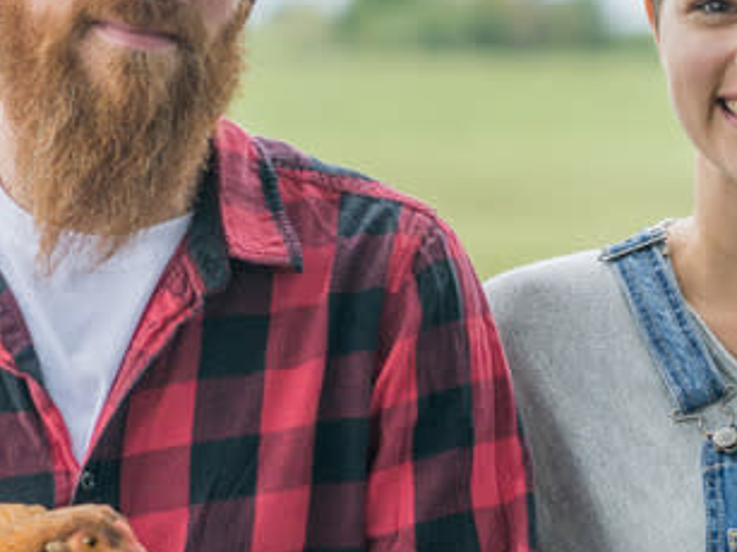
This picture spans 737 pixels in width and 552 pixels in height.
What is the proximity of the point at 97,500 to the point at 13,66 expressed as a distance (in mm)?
652

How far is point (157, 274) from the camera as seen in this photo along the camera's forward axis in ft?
8.32

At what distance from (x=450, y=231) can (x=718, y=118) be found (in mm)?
461

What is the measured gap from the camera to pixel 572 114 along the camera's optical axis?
29508mm

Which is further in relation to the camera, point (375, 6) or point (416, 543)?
point (375, 6)

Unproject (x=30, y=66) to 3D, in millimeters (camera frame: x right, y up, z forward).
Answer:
(-484, 301, 2507)

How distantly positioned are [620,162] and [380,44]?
40.2 feet

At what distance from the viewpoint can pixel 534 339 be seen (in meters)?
2.80

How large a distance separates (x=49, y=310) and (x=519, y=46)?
112 feet

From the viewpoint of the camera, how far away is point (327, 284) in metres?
2.52

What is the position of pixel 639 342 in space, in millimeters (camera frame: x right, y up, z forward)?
(439, -107, 2741)

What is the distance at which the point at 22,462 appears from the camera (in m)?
2.41

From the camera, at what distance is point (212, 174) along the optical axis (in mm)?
2634

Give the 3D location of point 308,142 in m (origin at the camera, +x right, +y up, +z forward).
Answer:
(-0.89, 1.99, 25.75)

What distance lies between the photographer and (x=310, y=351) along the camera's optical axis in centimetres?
248

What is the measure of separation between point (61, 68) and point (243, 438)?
584 millimetres

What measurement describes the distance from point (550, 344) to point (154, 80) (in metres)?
0.79

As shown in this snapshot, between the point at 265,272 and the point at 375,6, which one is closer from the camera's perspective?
the point at 265,272

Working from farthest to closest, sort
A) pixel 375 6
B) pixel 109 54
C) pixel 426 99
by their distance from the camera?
1. pixel 375 6
2. pixel 426 99
3. pixel 109 54

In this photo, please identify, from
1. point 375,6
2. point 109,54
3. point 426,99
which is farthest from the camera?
point 375,6

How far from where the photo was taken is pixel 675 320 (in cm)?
271

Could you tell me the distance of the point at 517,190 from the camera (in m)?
22.5
